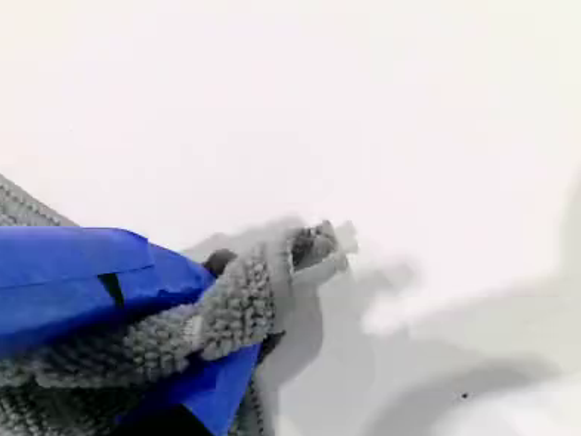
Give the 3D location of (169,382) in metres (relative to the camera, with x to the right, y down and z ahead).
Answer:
(-0.021, 0.028, 0.113)

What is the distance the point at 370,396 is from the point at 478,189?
0.053m

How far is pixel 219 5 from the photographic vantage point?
0.442 ft

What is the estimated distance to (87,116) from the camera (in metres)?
0.153

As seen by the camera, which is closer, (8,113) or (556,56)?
(556,56)

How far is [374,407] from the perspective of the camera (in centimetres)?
14.7

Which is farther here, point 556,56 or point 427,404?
point 427,404

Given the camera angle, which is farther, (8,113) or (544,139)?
(8,113)

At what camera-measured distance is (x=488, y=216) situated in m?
0.127

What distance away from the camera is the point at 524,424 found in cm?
13.6

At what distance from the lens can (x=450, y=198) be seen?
0.422 feet

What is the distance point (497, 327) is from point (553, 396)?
18mm

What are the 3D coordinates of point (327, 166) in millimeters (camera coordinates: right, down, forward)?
(8, -10, 136)

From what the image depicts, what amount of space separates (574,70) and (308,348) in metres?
0.078

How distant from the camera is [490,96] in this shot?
12.1 centimetres

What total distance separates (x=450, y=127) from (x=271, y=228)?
0.142 ft

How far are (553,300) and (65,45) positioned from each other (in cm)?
11.5

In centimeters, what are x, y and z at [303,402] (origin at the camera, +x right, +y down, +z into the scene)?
(0.3, 4.3, 15.4)

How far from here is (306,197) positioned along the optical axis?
139 mm

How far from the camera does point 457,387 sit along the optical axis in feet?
0.456

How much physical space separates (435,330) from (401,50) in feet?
0.185
